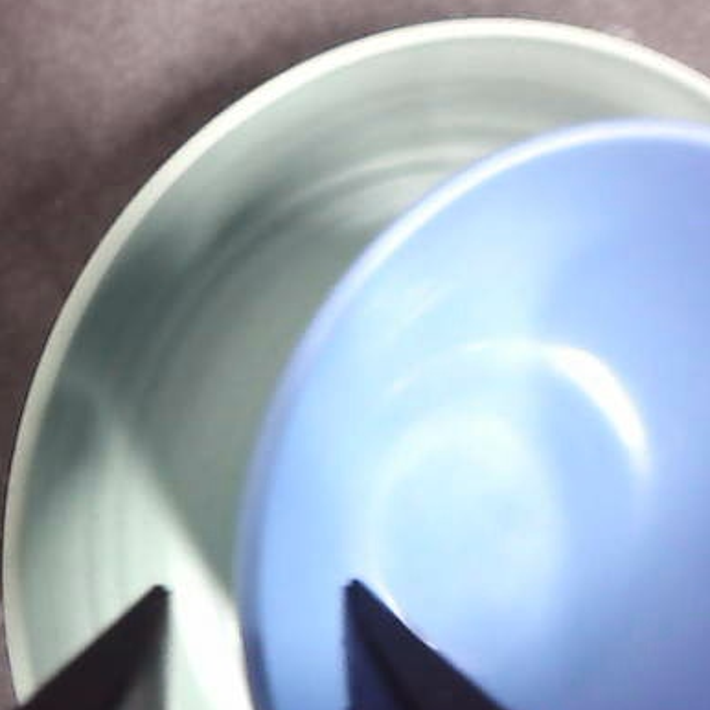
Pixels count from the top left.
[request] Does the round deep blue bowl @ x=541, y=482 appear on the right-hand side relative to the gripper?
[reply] Yes
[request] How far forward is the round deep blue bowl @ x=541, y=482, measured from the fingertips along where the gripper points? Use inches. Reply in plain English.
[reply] The round deep blue bowl @ x=541, y=482 is 2.4 in ahead.
